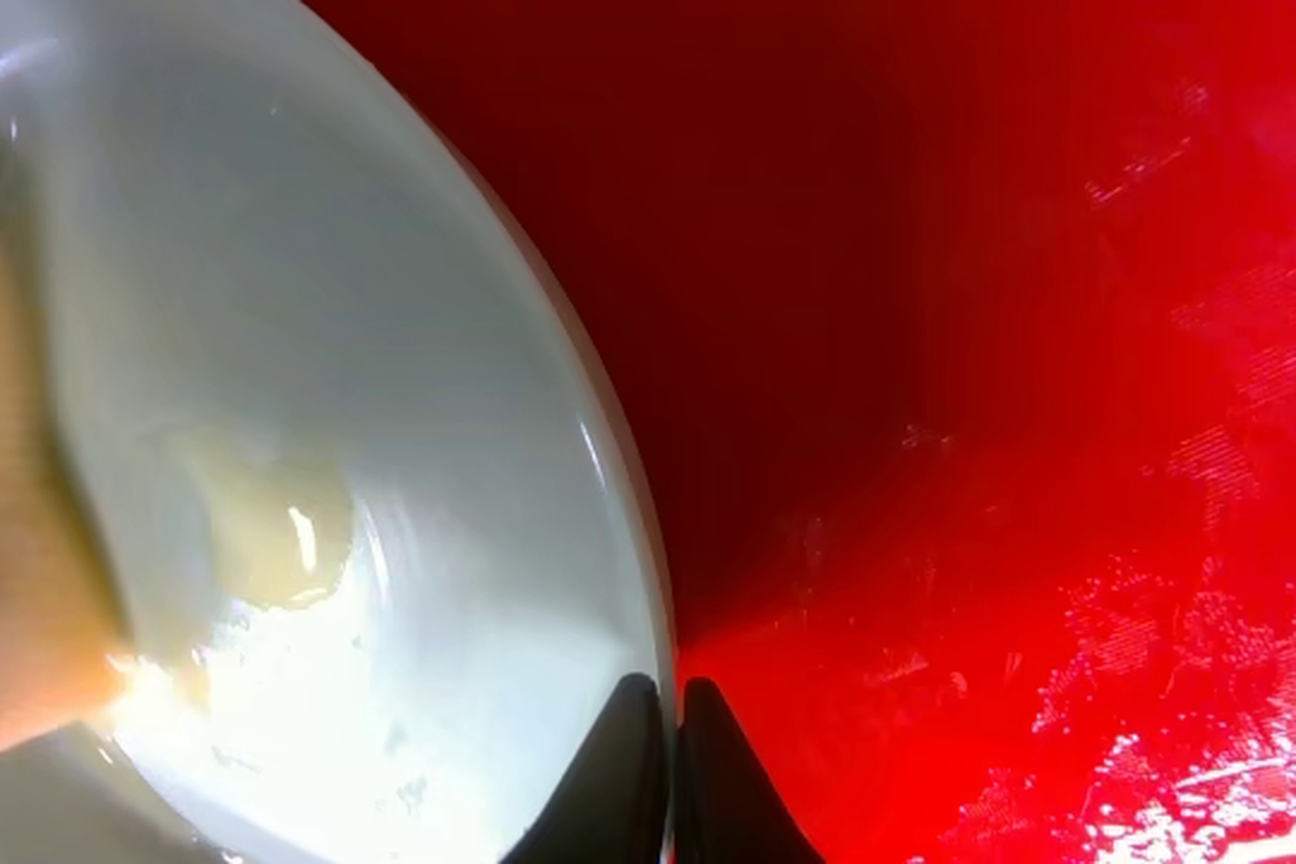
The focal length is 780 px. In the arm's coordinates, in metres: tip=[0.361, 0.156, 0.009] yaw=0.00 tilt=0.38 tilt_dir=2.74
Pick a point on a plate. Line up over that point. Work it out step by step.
Plate: at (313, 320)
Going straight down, the gripper lands at: (704, 646)
Offset right in the image ≈ -0.060 m
Offset up in the image ≈ 0.043 m
Image right, in the arm's axes = (cos(yaw), sin(yaw)) = (cos(0.00), sin(0.00)) = (1.000, 0.000)
Image up, in the arm's axes = (-sin(yaw), cos(yaw)) = (0.000, 1.000)
Move = offset right * image right + offset up * image up = -0.060 * (1.000, 0.000) + 0.043 * (0.000, 1.000) = (-0.060, 0.043) m
Target = tip + move = (0.361, 0.156) + (-0.060, 0.043) = (0.301, 0.199) m
Distance to move = sqrt((-0.060)^2 + 0.043^2) = 0.074 m
Lined up already (within 0.02 m)? 0.074 >= 0.02, so no
